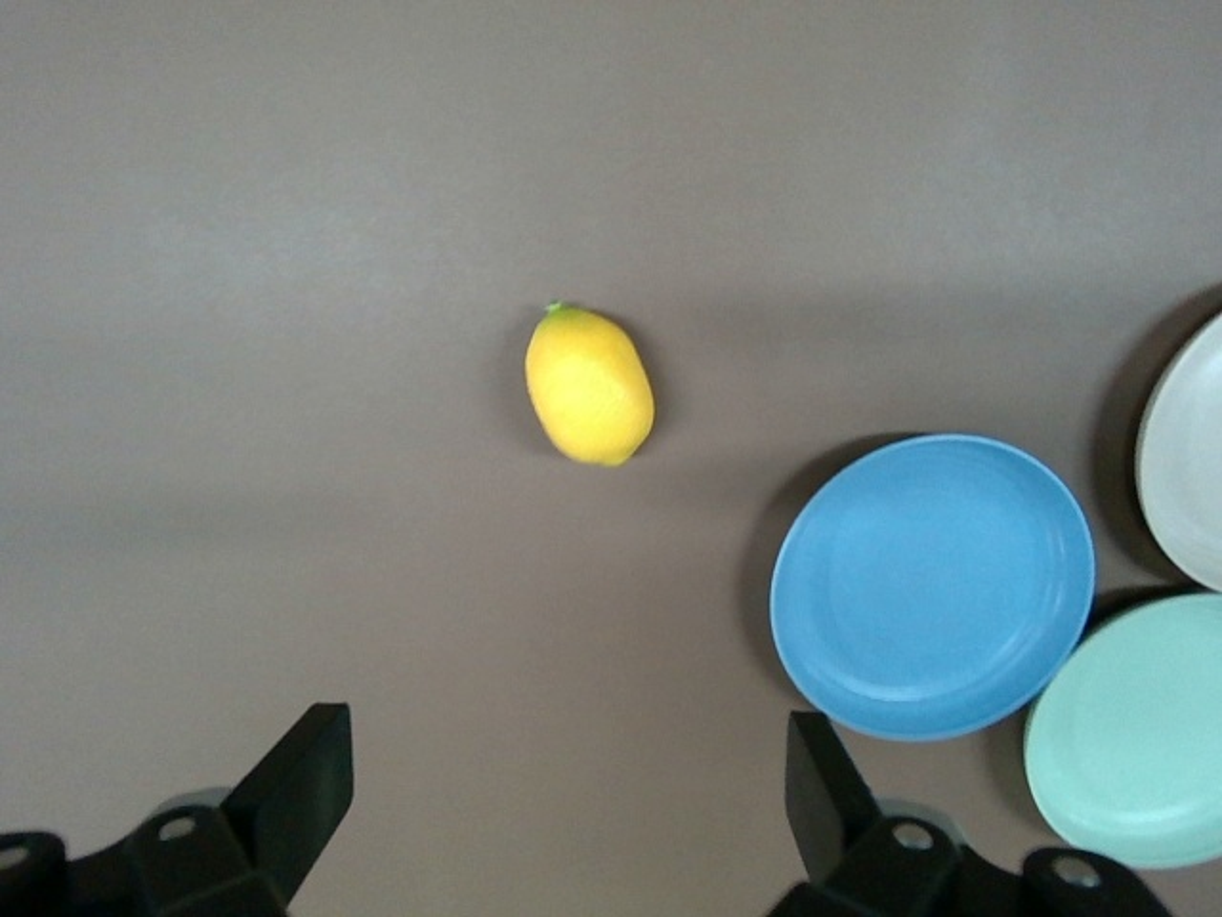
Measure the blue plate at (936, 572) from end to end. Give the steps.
Real size ≈ 19.5 cm
Endpoints: (772, 586), (1093, 586)
Apparent size = 1093 - 772 = 321 px
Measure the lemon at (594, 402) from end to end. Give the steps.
Real size ≈ 9.4 cm
Endpoints: (555, 302), (619, 464)
Apparent size = √((619 - 555)² + (464 - 302)²) = 174 px
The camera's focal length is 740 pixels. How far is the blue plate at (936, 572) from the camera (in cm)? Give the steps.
Distance from the camera = focal length × real size / apparent size = 740 × 19.5 / 321 = 45.0 cm
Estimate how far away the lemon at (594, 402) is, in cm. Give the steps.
Distance from the camera = focal length × real size / apparent size = 740 × 9.4 / 174 = 40.0 cm
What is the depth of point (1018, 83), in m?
0.401
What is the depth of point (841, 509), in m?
0.447
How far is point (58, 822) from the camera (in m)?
0.497
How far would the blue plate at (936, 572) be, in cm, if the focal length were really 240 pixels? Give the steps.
Distance from the camera = focal length × real size / apparent size = 240 × 19.5 / 321 = 14.6 cm
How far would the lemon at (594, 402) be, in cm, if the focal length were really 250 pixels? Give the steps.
Distance from the camera = focal length × real size / apparent size = 250 × 9.4 / 174 = 13.5 cm
